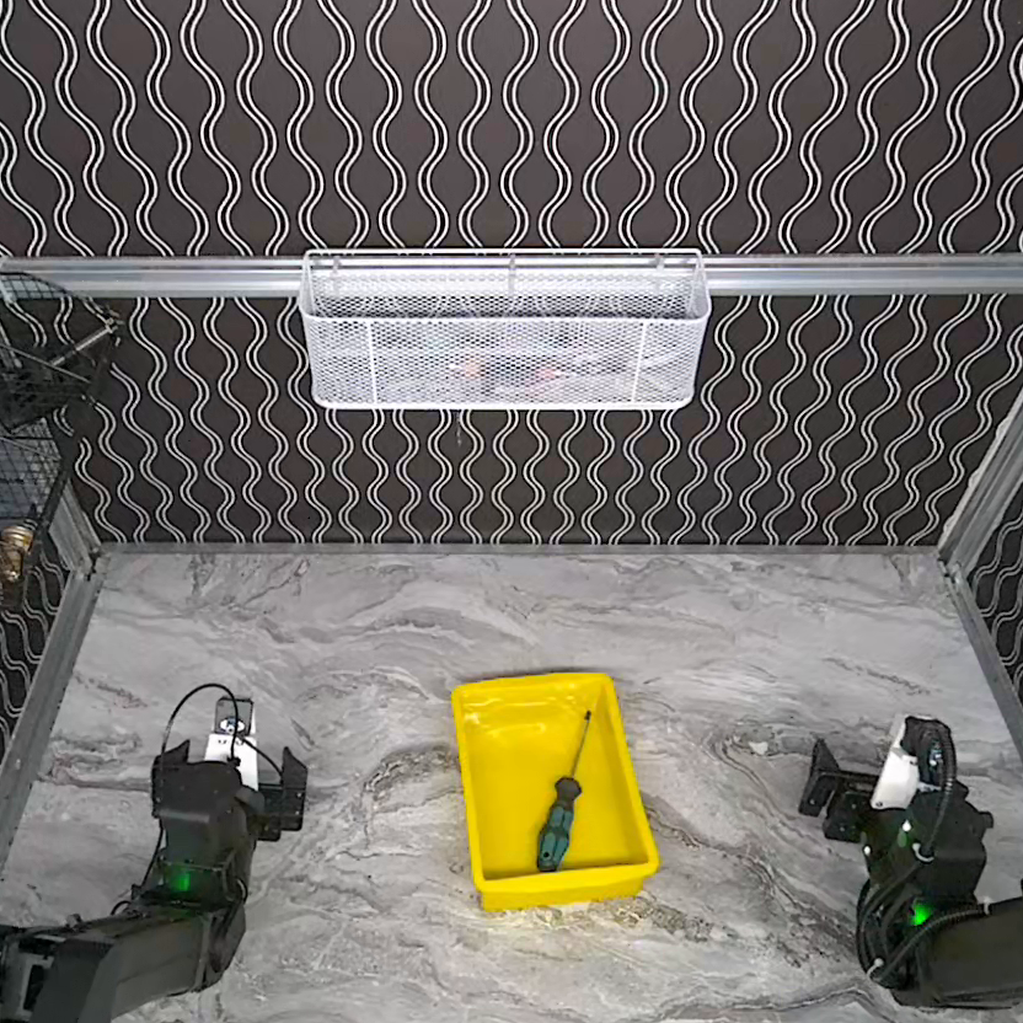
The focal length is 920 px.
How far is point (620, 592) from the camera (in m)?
1.189
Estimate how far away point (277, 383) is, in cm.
109.0
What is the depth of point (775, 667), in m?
1.119
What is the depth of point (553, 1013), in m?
0.856
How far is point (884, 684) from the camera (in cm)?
110.9
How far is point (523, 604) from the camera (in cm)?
117.9
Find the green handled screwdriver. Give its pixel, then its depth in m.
(555, 841), 0.927 m
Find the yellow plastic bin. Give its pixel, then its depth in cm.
(518, 740), 104.1 cm
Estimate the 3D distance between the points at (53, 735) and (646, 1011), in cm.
71.0
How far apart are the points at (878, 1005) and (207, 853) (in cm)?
62.9
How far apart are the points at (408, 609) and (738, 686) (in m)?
0.414
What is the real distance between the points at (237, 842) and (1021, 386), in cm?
100.7
